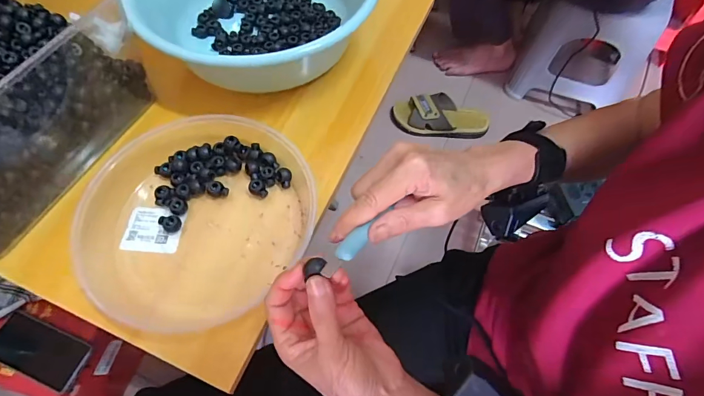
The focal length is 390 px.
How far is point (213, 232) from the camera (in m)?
0.383
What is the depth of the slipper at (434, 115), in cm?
109.6
